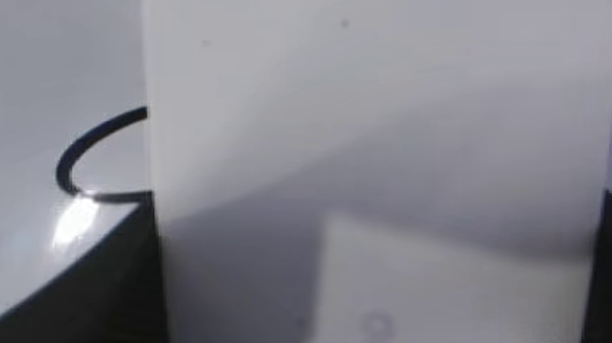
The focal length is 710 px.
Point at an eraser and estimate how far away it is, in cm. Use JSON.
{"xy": [378, 69], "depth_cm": 9.3}
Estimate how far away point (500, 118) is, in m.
0.095
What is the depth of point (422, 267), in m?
0.101
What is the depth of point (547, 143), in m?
0.096
